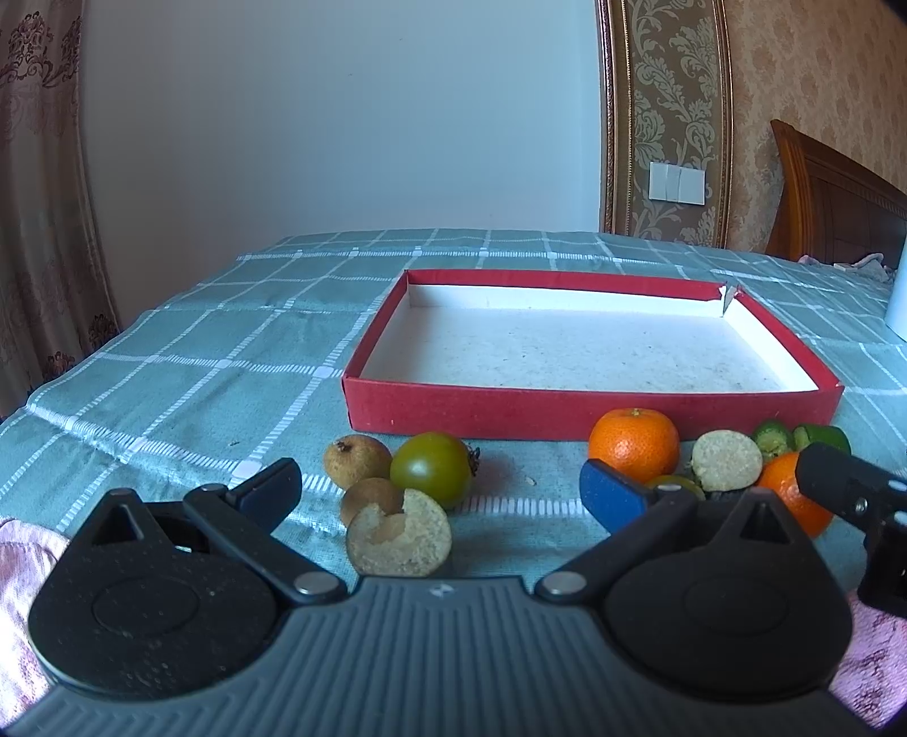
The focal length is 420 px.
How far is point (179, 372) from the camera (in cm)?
28.8
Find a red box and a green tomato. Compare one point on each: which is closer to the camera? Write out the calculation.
Red box: at (464, 354), depth ≈ 29.2 cm
Green tomato: at (436, 464), depth ≈ 16.4 cm
Compare the depths: 16.4 < 29.2
Closer to the camera: green tomato
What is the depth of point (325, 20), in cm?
65.6
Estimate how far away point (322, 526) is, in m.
0.167
